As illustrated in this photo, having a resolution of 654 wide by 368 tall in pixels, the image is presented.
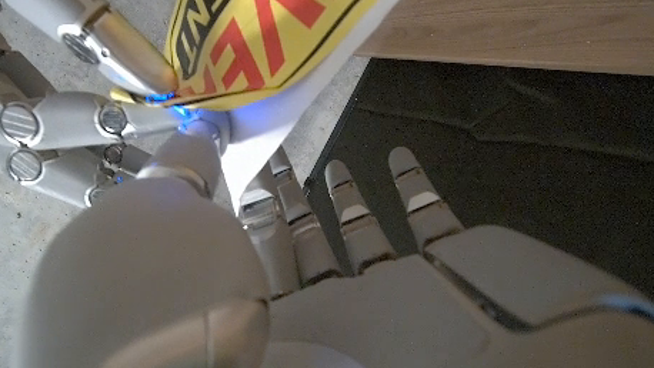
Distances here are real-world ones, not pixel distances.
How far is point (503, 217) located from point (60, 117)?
48.2 centimetres

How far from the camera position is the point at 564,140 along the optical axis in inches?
17.40

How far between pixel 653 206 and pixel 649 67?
5.35 inches

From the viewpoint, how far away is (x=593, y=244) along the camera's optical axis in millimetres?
375

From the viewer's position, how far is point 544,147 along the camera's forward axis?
45.6 centimetres

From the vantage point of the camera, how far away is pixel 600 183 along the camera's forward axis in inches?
15.57

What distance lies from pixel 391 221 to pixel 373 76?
38.8 cm

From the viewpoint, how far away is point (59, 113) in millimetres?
100

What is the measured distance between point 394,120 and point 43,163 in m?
0.650

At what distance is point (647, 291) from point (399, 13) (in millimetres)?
456

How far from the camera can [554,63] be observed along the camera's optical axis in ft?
1.521

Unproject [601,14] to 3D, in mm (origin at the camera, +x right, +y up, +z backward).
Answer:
(264, 151, -365)

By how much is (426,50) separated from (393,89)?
0.136 m

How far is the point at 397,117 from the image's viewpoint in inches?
27.61

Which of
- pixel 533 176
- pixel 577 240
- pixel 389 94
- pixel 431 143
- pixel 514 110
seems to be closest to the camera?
pixel 577 240

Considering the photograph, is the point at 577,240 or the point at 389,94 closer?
the point at 577,240

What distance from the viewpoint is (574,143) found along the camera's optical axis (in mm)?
433

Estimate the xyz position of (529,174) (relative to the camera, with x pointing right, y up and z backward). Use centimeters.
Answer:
(25.5, 0.9, -45.5)

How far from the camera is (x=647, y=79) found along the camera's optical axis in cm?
40.7

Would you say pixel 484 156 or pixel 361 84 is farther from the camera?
pixel 361 84

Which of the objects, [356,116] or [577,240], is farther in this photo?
[356,116]

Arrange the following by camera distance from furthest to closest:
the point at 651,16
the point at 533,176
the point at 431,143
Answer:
the point at 431,143
the point at 533,176
the point at 651,16

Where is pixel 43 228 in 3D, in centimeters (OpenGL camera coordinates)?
(-65.7, -9.5, -64.4)
